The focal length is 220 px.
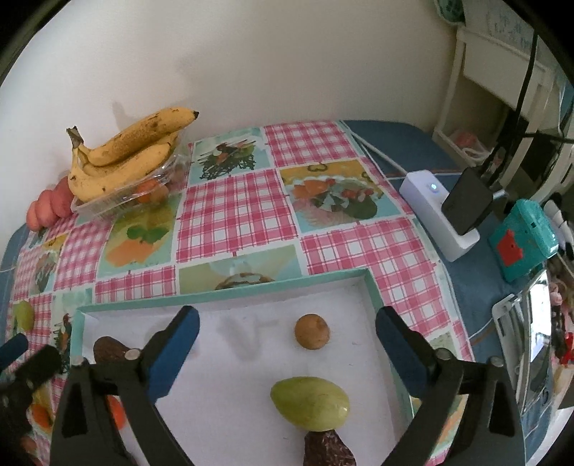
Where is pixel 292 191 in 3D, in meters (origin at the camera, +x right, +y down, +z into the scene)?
(0.007, -0.061, 0.242)

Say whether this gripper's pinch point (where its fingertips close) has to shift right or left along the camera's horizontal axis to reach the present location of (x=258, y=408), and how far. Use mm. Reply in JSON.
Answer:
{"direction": "left", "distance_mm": 21}

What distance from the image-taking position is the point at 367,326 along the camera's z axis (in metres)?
0.16

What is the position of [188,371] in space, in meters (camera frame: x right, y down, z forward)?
(-0.079, 0.101, 0.145)

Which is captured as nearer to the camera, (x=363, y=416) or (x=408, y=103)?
(x=363, y=416)

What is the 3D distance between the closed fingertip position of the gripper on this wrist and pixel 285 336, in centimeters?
4.6

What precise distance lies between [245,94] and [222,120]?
2.31 inches

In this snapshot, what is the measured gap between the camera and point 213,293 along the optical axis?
15.3 centimetres

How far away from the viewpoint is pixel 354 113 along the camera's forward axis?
340mm

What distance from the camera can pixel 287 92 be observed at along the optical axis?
29.4 cm

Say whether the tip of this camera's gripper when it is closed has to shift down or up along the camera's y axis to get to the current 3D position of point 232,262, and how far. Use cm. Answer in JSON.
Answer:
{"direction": "up", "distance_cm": 2.2}

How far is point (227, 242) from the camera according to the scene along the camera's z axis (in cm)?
20.4

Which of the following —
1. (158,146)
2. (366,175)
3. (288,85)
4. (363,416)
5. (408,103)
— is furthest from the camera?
(408,103)

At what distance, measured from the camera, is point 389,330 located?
86mm

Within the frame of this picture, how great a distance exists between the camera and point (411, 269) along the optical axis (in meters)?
0.18

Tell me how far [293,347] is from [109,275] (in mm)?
214

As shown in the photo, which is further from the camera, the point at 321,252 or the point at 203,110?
the point at 203,110

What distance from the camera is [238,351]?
0.15 m

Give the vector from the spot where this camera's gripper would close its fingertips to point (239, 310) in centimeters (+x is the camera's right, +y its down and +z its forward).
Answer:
(-4.0, 1.6, 4.4)

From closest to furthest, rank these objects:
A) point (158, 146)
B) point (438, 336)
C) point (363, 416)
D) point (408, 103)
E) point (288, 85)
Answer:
point (363, 416)
point (438, 336)
point (158, 146)
point (288, 85)
point (408, 103)

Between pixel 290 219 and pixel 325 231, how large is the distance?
37mm

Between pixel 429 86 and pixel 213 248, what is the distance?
1.639 feet

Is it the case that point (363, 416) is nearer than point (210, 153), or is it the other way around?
point (363, 416)

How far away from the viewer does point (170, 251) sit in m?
0.20

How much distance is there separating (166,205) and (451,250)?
13.14 inches

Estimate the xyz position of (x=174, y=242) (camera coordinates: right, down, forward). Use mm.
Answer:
(-116, -5, 209)

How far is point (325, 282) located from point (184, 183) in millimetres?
232
